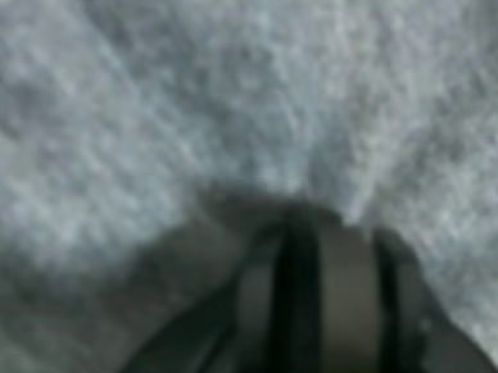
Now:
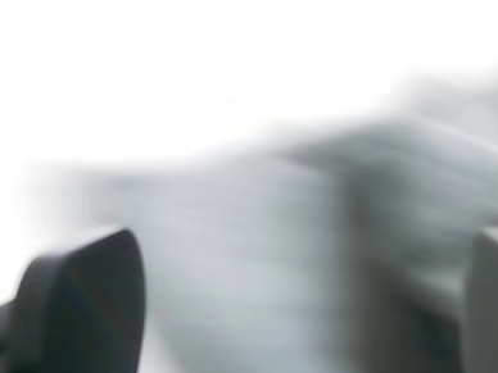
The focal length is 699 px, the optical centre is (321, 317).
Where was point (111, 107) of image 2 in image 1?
out of view
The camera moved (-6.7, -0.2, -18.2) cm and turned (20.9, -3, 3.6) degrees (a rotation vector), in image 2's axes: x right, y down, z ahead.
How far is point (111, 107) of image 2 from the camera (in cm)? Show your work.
Match in image 1: out of view, so can't triangulate
Estimated depth: about 22.5 cm
